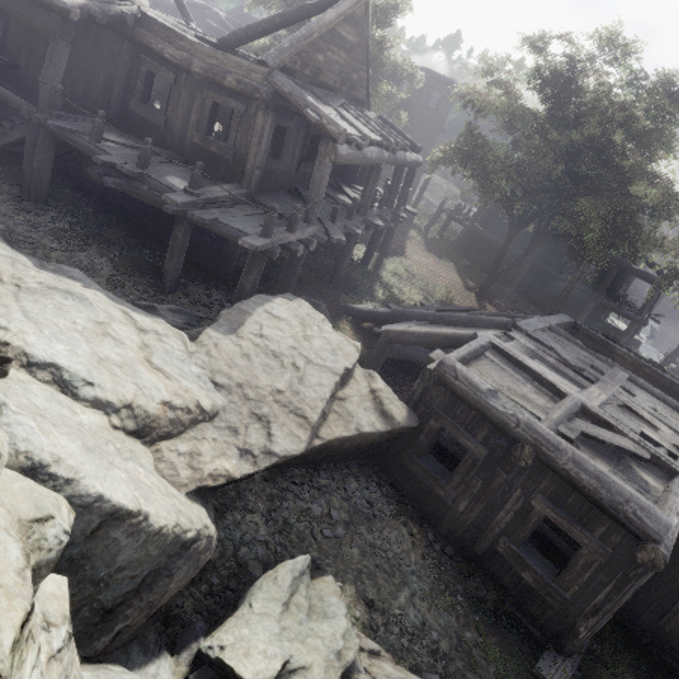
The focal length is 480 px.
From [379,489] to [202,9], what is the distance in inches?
1392

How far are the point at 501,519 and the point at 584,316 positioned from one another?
2354 cm

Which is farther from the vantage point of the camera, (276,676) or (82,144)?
(82,144)

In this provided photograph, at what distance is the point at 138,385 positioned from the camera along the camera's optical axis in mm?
6382

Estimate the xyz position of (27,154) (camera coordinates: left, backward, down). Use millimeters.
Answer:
(8250, -12454, -4903)

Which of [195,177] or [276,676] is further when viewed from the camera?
[195,177]

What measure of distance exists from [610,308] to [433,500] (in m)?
23.4

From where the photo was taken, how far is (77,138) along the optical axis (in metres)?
11.9

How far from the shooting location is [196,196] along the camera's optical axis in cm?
1139

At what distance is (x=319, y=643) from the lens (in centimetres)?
602

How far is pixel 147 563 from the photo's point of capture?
5.05 m

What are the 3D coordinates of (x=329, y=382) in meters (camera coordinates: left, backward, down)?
(0.19, -8.77, 0.77)

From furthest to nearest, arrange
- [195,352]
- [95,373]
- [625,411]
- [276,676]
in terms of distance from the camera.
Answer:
[625,411] → [195,352] → [95,373] → [276,676]

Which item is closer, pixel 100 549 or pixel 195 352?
pixel 100 549

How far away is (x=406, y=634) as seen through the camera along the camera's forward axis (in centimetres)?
759

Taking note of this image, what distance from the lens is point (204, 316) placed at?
12.2 metres

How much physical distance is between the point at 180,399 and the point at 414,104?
107 ft

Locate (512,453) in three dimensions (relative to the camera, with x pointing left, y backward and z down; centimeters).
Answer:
(-308, -877, 203)

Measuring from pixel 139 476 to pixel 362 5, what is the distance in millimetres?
15414

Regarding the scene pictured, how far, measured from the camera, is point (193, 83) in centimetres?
1295

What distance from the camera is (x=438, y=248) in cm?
3198

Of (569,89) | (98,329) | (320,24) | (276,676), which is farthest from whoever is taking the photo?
(569,89)

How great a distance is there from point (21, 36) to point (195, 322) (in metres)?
11.2
